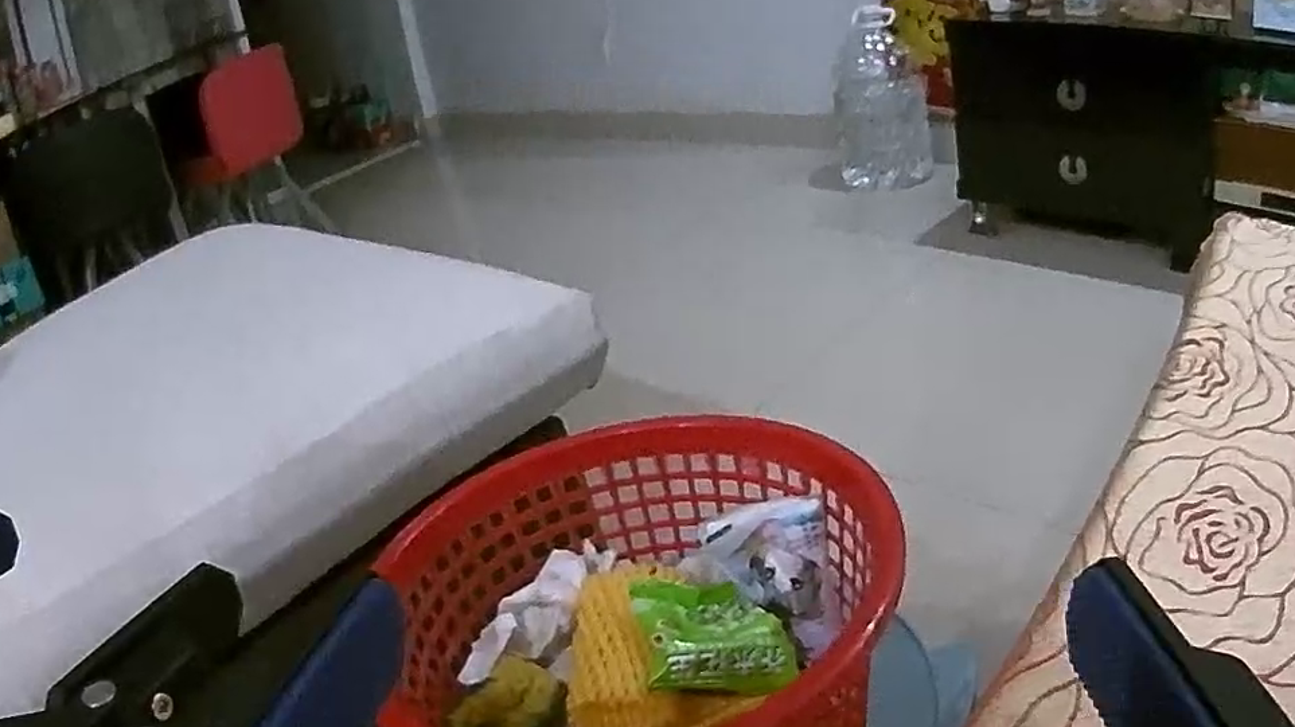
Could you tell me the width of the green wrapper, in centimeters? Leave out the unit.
5.9
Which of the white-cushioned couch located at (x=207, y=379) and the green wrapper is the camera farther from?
white-cushioned couch
